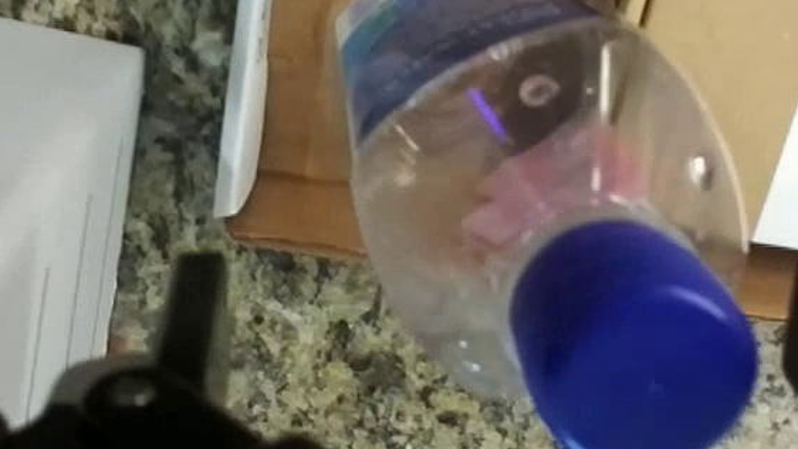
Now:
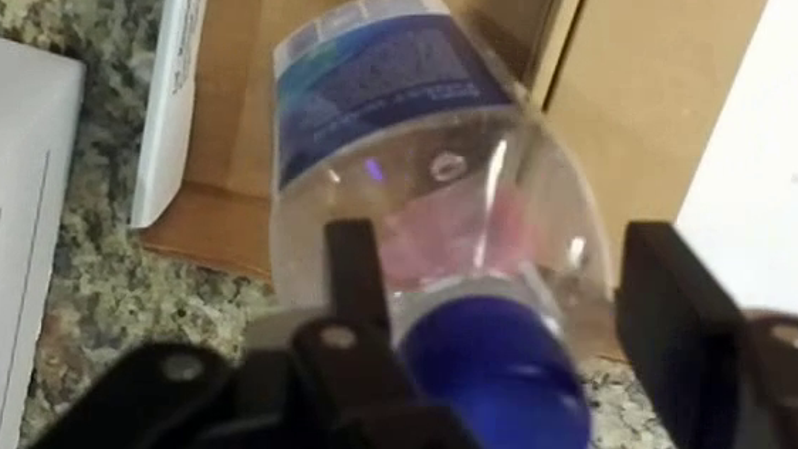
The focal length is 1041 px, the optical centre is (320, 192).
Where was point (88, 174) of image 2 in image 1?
[152, 173]
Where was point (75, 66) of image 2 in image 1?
[135, 52]
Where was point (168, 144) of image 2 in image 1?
[254, 116]
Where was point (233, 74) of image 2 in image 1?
[305, 45]
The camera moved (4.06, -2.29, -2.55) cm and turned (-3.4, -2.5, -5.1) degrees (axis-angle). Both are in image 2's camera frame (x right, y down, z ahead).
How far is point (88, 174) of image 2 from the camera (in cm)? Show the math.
Same point in image 1: (152, 173)
Lens distortion: small
Corrected for the turn = (152, 173) rotated by (3.4, 2.5, 5.1) degrees = (203, 99)
Disparity in x = 203 - 88 = 115 px
Pixels from centre = 203 - 320 = -117 px
Depth = (focal length * move right - pixels from centre * move ahead) / disparity = (1041 * 4.06 - (-117) * (-2.55)) / 115 = (4226.46 - 298.35) / 115 = 3928.11 / 115 = 34.2 cm
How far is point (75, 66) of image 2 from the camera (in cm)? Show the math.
Same point in image 1: (135, 52)
Lens distortion: small
Corrected for the turn = (135, 52) rotated by (3.4, 2.5, 5.1) degrees = (196, -24)
Disparity in x = 196 - 75 = 121 px
Pixels from centre = 196 - 320 = -124 px
Depth = (focal length * move right - pixels from centre * move ahead) / disparity = (1041 * 4.06 - (-124) * (-2.55)) / 121 = (4226.46 - 316.2) / 121 = 3910.26 / 121 = 32.3 cm
